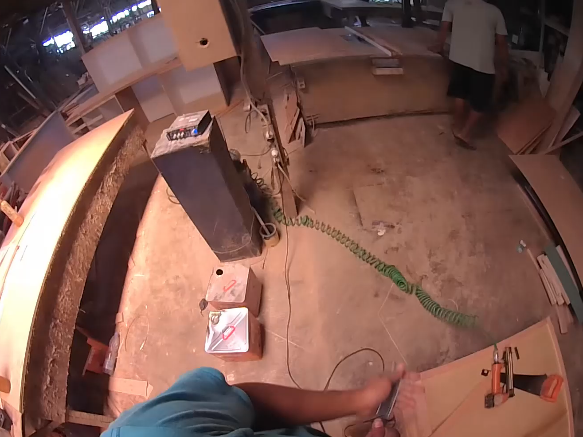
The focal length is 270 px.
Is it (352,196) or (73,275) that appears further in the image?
(352,196)

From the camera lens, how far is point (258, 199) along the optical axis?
1901 mm

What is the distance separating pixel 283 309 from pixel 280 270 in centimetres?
25.0

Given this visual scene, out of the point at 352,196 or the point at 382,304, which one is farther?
the point at 352,196

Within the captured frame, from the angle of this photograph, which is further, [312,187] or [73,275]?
[312,187]

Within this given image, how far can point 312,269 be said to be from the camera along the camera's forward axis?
1592mm

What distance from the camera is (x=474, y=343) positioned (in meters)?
1.10

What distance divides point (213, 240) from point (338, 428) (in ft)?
4.02

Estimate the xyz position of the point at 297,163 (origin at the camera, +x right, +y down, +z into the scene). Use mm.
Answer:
(46, -446, 2188)

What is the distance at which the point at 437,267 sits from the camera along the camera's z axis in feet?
4.75

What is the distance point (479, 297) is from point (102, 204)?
7.942ft

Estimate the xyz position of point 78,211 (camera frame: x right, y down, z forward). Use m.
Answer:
(-1.231, -0.074, 1.221)

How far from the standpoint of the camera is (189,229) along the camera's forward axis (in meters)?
1.96

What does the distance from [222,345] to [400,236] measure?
1222 millimetres

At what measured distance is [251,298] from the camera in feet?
4.59

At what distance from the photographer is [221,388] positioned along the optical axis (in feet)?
0.90

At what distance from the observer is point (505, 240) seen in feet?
4.86

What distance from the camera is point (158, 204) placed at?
214.8 centimetres

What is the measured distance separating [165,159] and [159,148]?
64mm

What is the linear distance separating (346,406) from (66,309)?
1430 millimetres

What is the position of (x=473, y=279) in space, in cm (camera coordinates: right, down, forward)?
(110.4, 34.2, 134.6)
